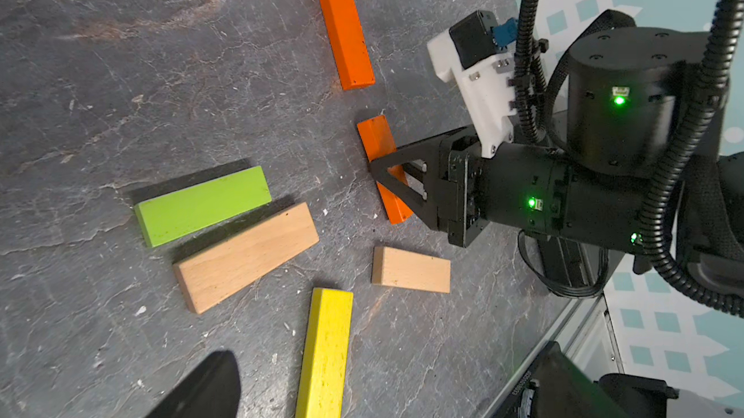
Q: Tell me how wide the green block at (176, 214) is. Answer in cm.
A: 2.4 cm
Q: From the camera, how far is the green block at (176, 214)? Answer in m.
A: 0.218 m
